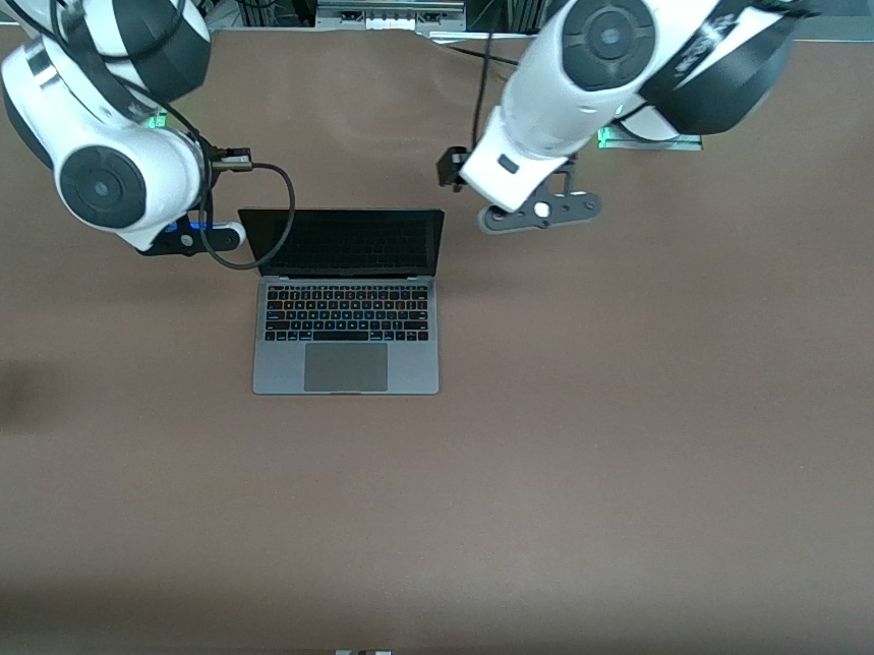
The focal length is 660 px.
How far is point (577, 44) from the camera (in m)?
0.458
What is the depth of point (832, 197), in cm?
120.9
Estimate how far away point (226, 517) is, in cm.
102.9
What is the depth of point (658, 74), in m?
0.521
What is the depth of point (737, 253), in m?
1.175
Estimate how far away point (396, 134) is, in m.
1.245
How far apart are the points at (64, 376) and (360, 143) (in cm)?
66.5
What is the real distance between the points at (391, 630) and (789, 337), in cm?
81.8
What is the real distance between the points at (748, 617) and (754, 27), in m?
0.840
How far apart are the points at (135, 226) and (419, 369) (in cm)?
61.7
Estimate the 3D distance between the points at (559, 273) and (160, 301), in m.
0.696
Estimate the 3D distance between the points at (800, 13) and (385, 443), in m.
0.750
